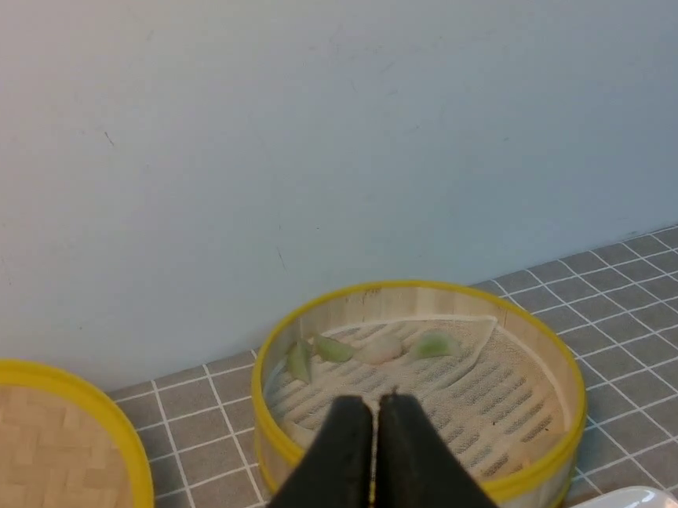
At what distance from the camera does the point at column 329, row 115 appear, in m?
I'd say 0.614 metres.
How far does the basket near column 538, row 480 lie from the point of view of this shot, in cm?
47.0 centimetres.
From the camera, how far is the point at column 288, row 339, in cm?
61.3 centimetres or so.
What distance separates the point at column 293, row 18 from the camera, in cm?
56.0 centimetres, roughly.
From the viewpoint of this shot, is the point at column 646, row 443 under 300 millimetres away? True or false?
false
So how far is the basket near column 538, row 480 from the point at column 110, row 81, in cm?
It comes to 41.2 centimetres.
